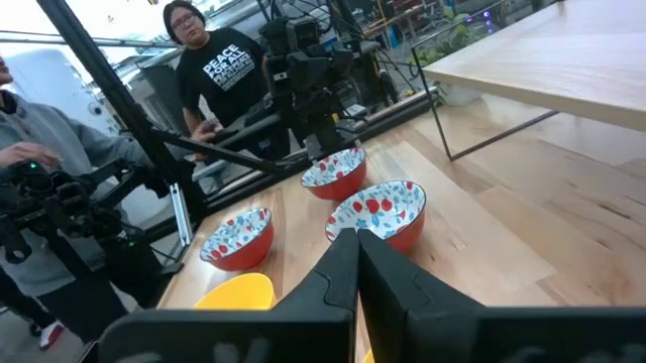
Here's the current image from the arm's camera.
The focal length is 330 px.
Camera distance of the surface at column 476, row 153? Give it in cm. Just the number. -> 48.8
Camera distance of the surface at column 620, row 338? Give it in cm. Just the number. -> 3.6
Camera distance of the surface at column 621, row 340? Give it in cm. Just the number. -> 3.6
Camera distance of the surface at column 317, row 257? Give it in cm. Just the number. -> 44.3
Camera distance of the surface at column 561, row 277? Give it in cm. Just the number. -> 26.4
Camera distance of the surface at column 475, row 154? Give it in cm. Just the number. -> 48.7
